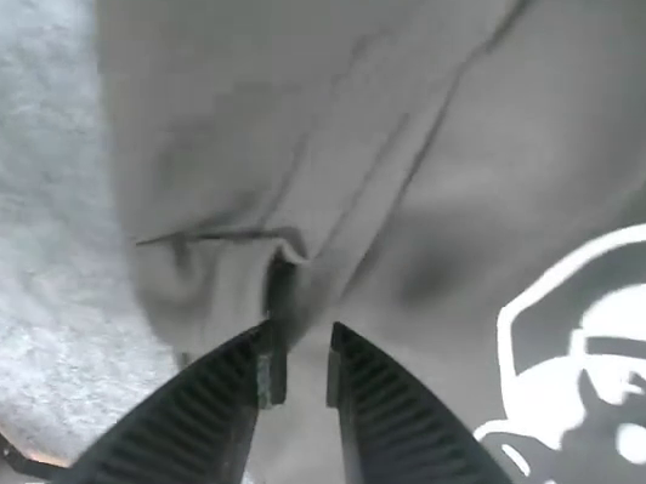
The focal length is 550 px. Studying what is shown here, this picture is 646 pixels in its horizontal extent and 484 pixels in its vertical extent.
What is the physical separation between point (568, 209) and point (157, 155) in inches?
3.94

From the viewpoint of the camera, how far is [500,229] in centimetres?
12.9

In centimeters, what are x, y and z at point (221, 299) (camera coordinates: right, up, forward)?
(-2.9, -1.6, 15.6)

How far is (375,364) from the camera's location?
4.58 inches

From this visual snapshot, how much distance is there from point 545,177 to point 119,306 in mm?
129

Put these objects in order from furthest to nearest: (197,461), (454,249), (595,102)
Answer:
1. (454,249)
2. (595,102)
3. (197,461)

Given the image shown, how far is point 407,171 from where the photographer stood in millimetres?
125

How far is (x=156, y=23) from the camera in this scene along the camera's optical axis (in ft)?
0.399

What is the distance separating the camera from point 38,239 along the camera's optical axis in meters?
0.160

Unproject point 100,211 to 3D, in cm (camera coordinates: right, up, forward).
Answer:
(-6.2, 0.8, 15.2)

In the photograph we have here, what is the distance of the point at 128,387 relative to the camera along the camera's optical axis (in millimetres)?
197

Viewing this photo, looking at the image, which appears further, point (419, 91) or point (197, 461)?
point (419, 91)

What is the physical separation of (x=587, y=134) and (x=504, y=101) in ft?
0.060

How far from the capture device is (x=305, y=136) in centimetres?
12.7

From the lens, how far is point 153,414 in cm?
9.6

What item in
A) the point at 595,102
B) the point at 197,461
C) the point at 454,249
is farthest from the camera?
the point at 454,249

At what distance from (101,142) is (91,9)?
0.106 feet

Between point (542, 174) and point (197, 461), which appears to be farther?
point (542, 174)

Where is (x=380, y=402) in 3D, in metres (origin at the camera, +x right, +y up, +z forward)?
(0.011, -0.031, 0.104)

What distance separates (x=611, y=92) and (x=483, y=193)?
0.104 feet

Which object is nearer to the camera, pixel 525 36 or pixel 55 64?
pixel 525 36

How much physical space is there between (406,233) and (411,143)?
0.023 m

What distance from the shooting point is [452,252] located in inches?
5.32
